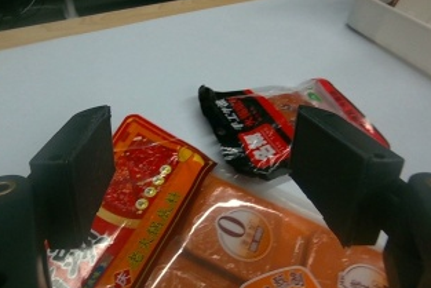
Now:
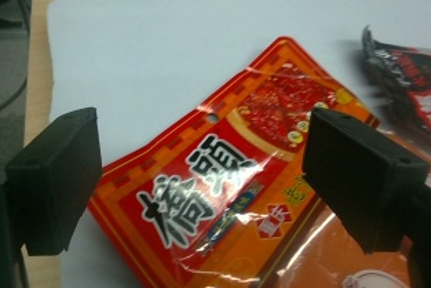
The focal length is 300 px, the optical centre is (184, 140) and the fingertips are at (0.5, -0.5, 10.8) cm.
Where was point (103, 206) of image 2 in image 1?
out of view
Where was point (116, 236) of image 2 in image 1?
out of view
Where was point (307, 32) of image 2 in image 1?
[162, 97]
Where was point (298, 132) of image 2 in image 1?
[144, 199]
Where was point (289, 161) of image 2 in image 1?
[136, 228]
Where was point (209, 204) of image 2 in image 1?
[66, 287]
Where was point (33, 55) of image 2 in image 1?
out of view
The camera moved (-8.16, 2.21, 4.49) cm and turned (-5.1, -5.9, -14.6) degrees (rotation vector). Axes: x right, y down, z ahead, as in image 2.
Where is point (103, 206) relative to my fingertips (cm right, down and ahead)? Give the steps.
Match in image 1: out of view, so can't triangulate
Depth ≈ 12.8 cm
Right of the camera = (x − centre x) × depth / focal length = (103 − 184) × 12.8 / 300 = -3.5 cm
Down from the camera = (y − centre y) × depth / focal length = (206 − 140) × 12.8 / 300 = 2.8 cm
Offset = (right, down, depth) − fingertips = (-3.5, 2.8, 12.8) − (0.5, -0.5, 10.8) = (-4.0, 3.3, 2.0) cm
If I closed now, would that point be between the fingertips? no
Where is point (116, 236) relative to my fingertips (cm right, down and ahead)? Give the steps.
Match in image 1: out of view, so can't triangulate
Depth ≈ 12.4 cm
Right of the camera = (x − centre x) × depth / focal length = (116 − 184) × 12.4 / 300 = -2.8 cm
Down from the camera = (y − centre y) × depth / focal length = (236 − 140) × 12.4 / 300 = 4.0 cm
Offset = (right, down, depth) − fingertips = (-2.8, 4.0, 12.4) − (0.5, -0.5, 10.8) = (-3.3, 4.5, 1.6) cm
If I closed now, would that point be between the fingertips? no
